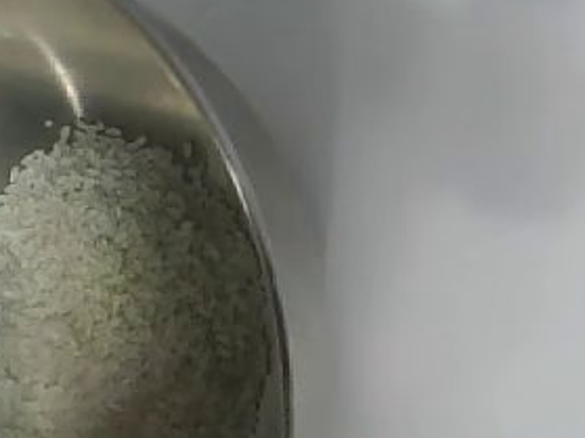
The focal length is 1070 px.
### What's the z-distance of the spot at <351, 405> from the camera? Answer in cm. Digits only.
28.9

### How far from the camera would you say the rice located at <105, 342> is? Answer in cm. Digits only.
31.0

